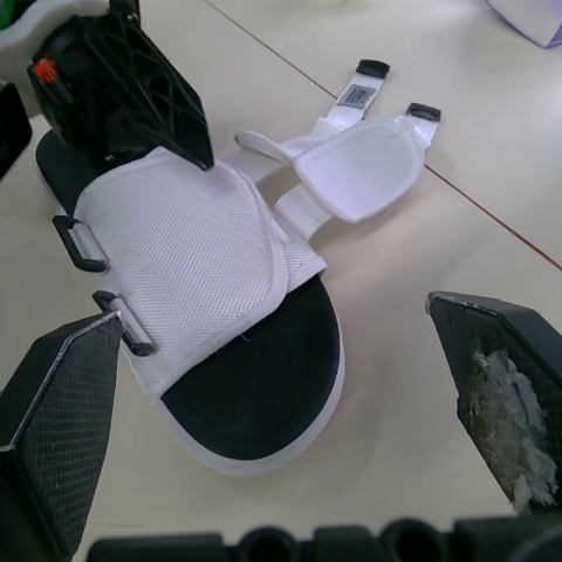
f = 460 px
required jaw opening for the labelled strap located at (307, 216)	2.5 cm
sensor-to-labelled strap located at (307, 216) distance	22.7 cm
